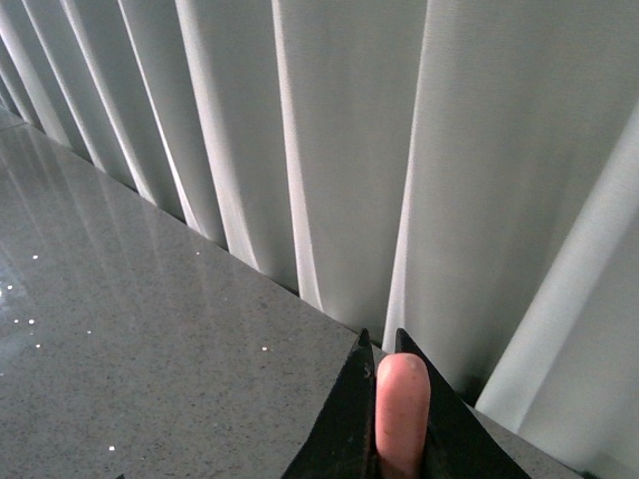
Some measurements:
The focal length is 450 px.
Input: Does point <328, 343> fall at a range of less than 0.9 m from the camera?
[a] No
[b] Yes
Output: [b]
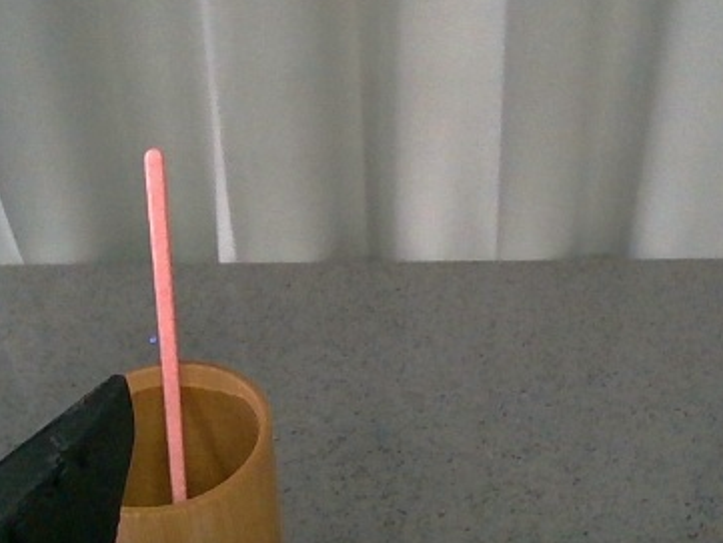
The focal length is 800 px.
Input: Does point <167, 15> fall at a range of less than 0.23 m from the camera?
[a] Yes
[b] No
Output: [b]
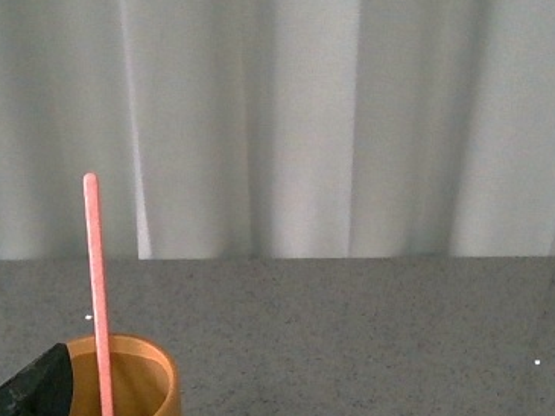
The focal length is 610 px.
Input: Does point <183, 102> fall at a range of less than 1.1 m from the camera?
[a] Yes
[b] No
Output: [a]
